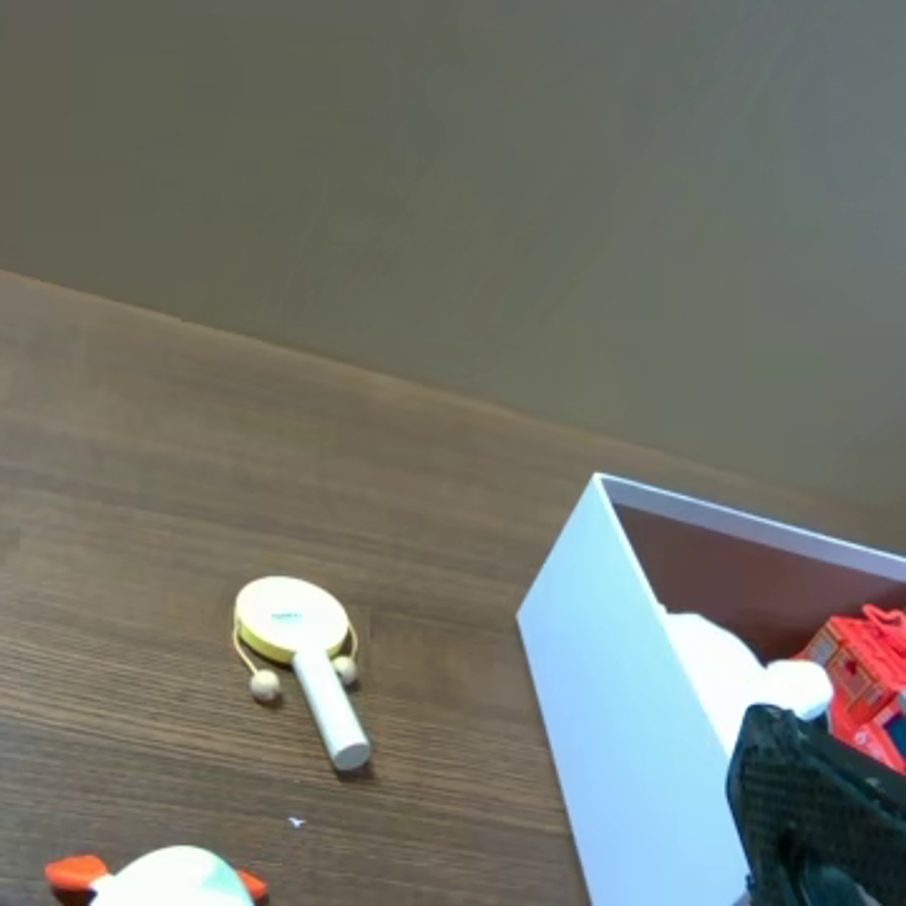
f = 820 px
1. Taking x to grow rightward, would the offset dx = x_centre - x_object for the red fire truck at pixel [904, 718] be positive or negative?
negative
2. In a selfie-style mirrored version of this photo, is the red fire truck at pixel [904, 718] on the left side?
yes
